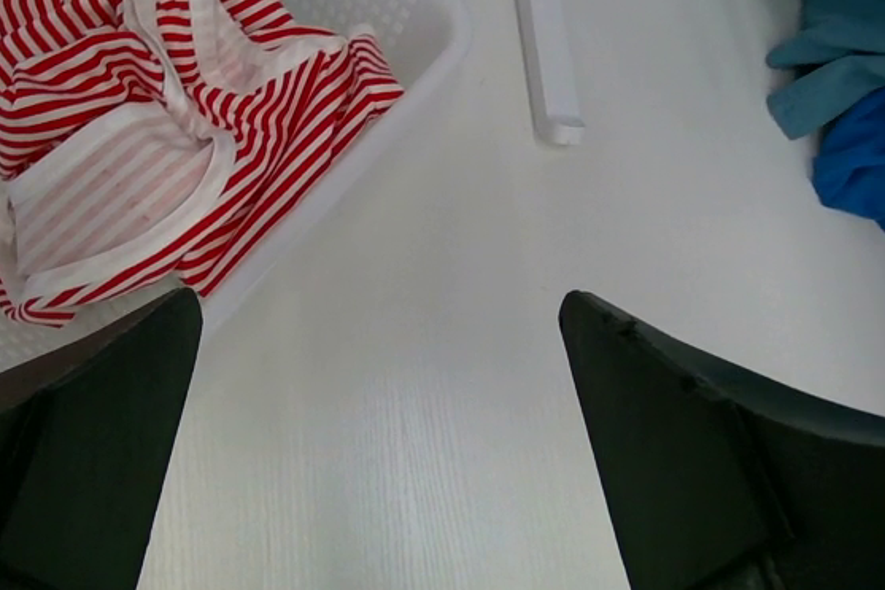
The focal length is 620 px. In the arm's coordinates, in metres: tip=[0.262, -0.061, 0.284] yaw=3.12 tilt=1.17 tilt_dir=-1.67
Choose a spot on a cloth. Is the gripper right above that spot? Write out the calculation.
Cloth: pixel (89, 26)
Where the gripper would land: (313, 370)
Error right in the picture ≈ -0.140 m
Error up in the picture ≈ 0.176 m
Picture right, in the arm's axes = (cos(yaw), sin(yaw)) = (cos(3.12), sin(3.12)) = (-1.000, 0.022)
Picture up, in the arm's axes = (-sin(yaw), cos(yaw)) = (-0.022, -1.000)
Move = error right × picture right + error up × picture up = -0.140 × (-1.000, 0.022) + 0.176 × (-0.022, -1.000) = (0.136, -0.179) m
Goal = tip + move = (0.262, -0.061) + (0.136, -0.179) = (0.398, -0.240) m
Length of the move = √(0.136² + (-0.179)²) = 0.225 m
Lined up (within 0.02 m)? 0.225 ≥ 0.02, so no
